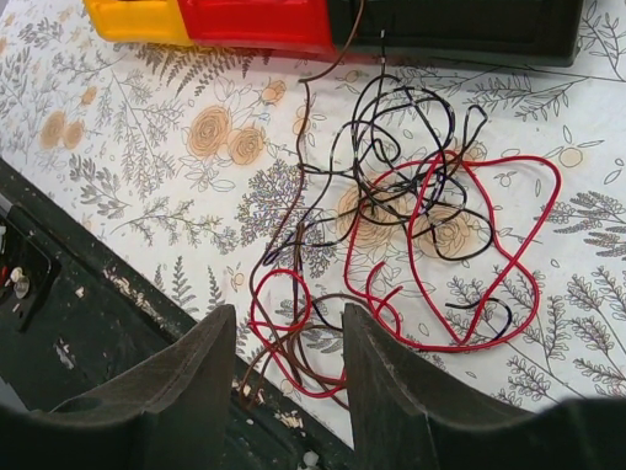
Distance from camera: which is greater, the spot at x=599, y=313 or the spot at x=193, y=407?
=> spot at x=599, y=313
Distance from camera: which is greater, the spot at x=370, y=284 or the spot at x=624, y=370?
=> spot at x=370, y=284
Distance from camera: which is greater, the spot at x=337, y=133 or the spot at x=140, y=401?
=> spot at x=337, y=133
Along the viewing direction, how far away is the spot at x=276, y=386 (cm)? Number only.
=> 26.7
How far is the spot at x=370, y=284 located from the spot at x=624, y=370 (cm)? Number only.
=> 11.4
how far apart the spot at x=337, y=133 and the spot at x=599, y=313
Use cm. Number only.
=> 15.2
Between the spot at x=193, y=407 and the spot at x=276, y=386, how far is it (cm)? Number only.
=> 19.1
